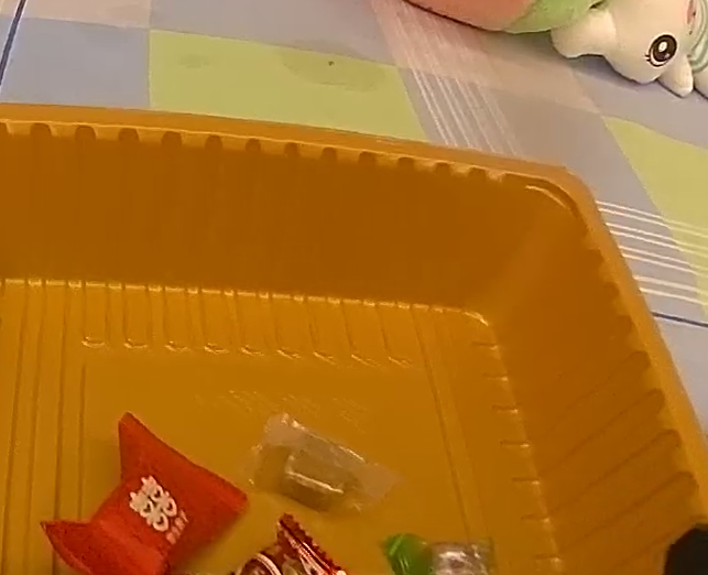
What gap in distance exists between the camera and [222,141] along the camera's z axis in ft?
0.962

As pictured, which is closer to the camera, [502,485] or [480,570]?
[480,570]

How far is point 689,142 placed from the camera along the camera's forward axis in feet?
1.855

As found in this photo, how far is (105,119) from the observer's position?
11.07 inches

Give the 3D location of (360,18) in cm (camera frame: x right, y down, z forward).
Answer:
(1.1, -17.9, 53.2)

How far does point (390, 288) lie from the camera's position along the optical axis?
34.5 centimetres

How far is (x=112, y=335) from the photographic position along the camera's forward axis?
0.296 meters

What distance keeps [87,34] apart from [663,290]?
13.48 inches

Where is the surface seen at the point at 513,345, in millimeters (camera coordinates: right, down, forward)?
(69, 23, 347)

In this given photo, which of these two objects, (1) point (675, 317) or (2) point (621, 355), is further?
(1) point (675, 317)

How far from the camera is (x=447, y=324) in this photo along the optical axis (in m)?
0.352

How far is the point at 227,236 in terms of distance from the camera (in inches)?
12.33

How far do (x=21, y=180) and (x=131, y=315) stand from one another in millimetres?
66

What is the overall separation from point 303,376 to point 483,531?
89 mm

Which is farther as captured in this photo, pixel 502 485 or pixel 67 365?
pixel 502 485

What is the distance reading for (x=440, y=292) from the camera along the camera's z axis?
352mm

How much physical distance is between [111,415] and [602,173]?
34.1 cm
